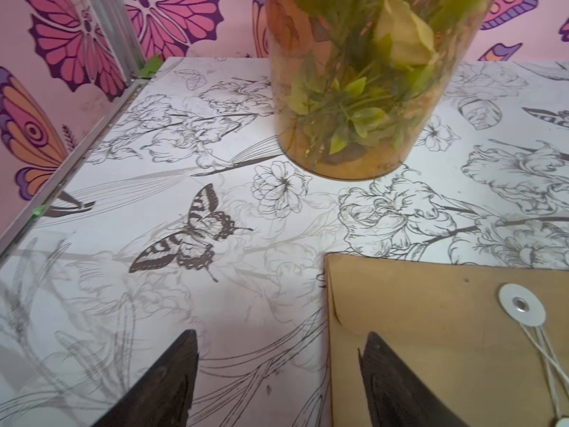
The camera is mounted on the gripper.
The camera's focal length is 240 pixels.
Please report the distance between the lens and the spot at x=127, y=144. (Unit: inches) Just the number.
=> 9.9
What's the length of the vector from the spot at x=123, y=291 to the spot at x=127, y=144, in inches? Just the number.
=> 6.3
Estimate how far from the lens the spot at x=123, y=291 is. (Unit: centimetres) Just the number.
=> 16.4
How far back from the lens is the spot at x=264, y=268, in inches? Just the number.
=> 6.8
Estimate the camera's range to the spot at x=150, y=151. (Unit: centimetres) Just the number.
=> 24.6
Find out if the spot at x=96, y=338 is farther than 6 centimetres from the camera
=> yep
